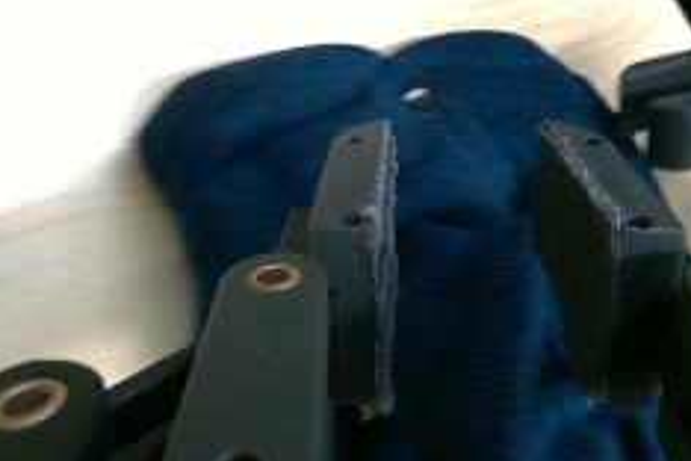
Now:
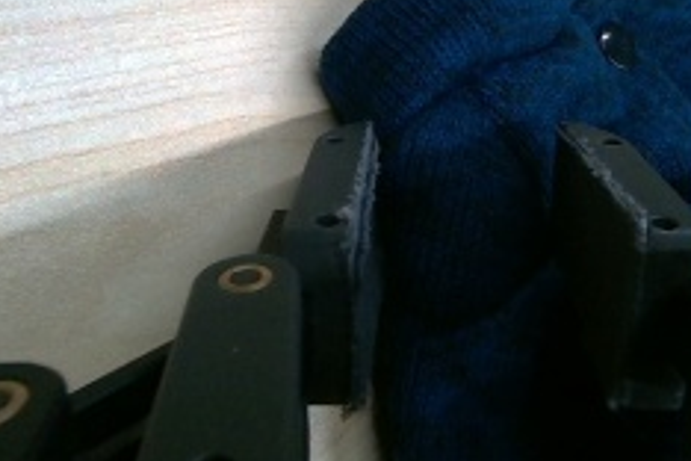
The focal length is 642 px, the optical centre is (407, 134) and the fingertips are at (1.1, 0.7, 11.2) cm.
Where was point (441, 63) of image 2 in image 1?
[222, 137]
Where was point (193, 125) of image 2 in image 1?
[19, 206]
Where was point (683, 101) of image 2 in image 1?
[485, 138]
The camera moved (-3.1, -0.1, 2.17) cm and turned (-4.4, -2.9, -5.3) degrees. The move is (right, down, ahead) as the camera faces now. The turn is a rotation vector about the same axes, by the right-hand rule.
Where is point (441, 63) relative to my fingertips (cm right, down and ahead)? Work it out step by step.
In image 1: (222, 137)
Lens distortion: small
Without the rotation = (222, 137) rotated by (4.4, 2.9, 5.3) degrees = (259, 72)
Parallax in x = 259 - 441 = -182 px
Pixels from centre = 259 - 407 = -148 px
Depth = (focal length * move right - pixels from centre * move ahead) / parallax = (642 * (-3.1) - (-148) * 2.17) / (-182) = (-1990.2 - (-321.16)) / (-182) = -1669.04 / (-182) = 9.2 cm
Right of the camera = (x - centre x) * depth / focal length = (441 - 407) * 9.2 / 642 = 0.5 cm
Down from the camera = (y - centre y) * depth / focal length = (63 - 134) * 9.2 / 642 = -1.0 cm
Offset = (right, down, depth) - fingertips = (0.5, -1.0, 9.2) - (1.1, 0.7, 11.2) = (-0.6, -1.7, -2.0) cm
Between the fingers? no
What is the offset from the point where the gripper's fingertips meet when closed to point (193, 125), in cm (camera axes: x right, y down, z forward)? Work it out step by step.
In image 1: (19, 206)
Lens distortion: small
Without the rotation = (19, 206) rotated by (4.4, 2.9, 5.3) degrees = (61, 122)
Parallax in x = 61 - 193 = -132 px
Pixels from centre = 61 - 407 = -346 px
Depth = (focal length * move right - pixels from centre * move ahead) / parallax = (642 * (-3.1) - (-346) * 2.17) / (-132) = (-1990.2 - (-750.82)) / (-132) = -1239.38 / (-132) = 9.4 cm
Right of the camera = (x - centre x) * depth / focal length = (193 - 407) * 9.4 / 642 = -3.1 cm
Down from the camera = (y - centre y) * depth / focal length = (125 - 134) * 9.4 / 642 = -0.1 cm
Offset = (right, down, depth) - fingertips = (-3.1, -0.1, 9.4) - (1.1, 0.7, 11.2) = (-4.2, -0.8, -1.8) cm
Between the fingers? maybe
